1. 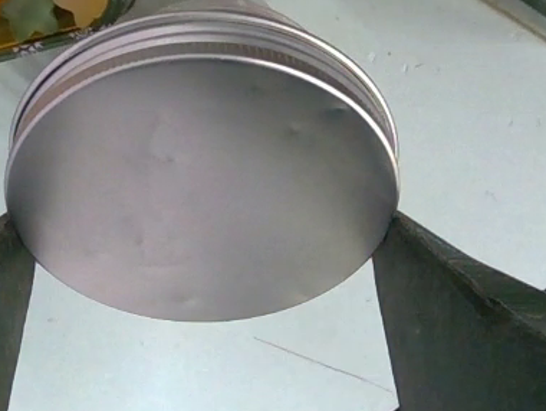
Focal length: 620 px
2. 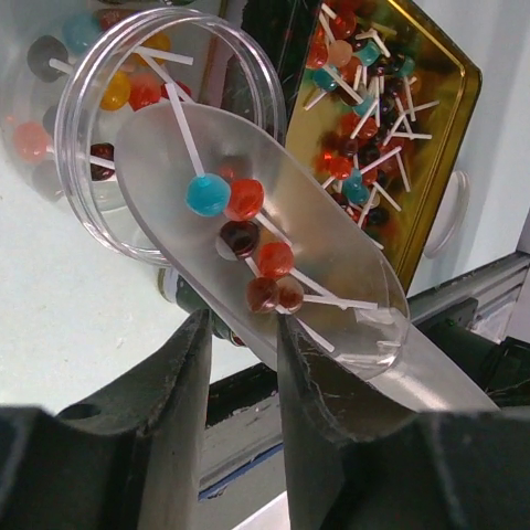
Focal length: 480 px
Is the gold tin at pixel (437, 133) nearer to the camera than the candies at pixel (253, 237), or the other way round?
The candies
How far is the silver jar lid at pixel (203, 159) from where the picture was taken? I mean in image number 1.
11.5 centimeters
